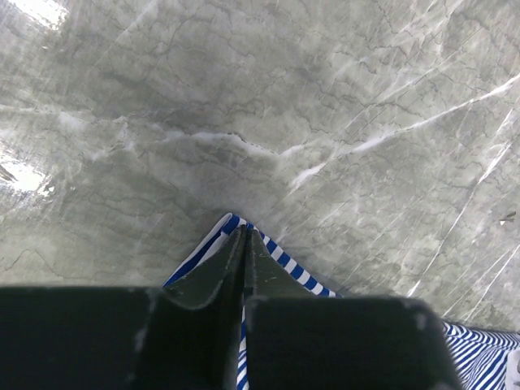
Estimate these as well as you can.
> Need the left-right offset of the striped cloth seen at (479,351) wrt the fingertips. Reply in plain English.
222 millimeters right, more or less.
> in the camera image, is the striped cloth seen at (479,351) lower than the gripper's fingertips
Yes.
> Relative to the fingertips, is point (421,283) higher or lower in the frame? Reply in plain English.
Point (421,283) is lower in the frame.
